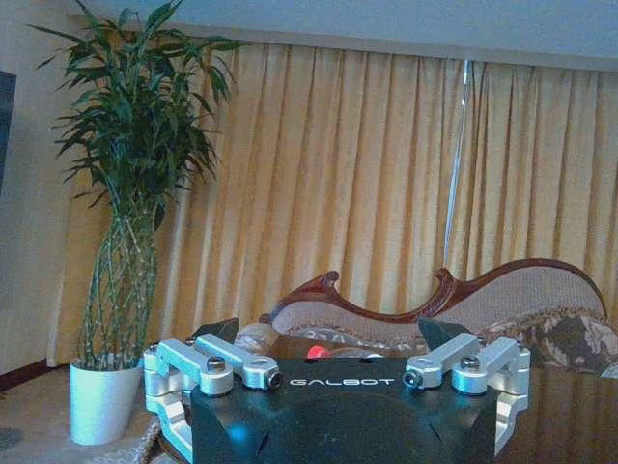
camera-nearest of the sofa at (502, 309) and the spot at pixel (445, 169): The sofa at (502, 309)
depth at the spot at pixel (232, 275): 2.5 m
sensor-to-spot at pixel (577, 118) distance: 2.5 m
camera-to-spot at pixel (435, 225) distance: 2.4 m
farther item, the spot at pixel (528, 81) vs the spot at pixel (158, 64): The spot at pixel (528, 81)
